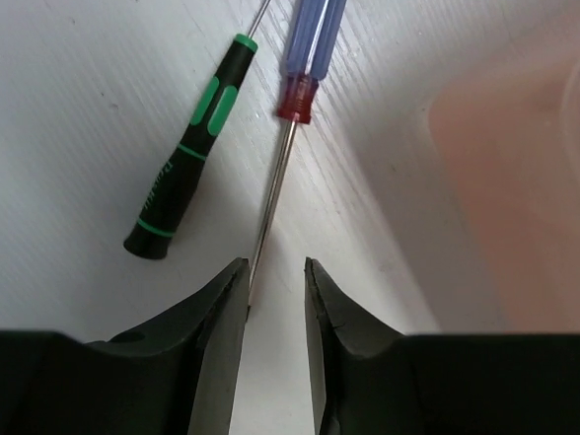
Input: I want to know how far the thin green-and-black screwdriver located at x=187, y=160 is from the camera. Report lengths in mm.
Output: 156 mm
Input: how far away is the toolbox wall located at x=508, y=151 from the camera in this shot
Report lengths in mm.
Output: 187 mm
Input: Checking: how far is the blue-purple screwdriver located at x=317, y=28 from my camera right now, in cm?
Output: 15.4 cm
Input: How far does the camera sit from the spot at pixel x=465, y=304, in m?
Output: 0.206 m
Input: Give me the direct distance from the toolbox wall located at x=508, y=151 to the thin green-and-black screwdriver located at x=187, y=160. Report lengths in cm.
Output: 15.1 cm
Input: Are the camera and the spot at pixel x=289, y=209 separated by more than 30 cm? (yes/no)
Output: no
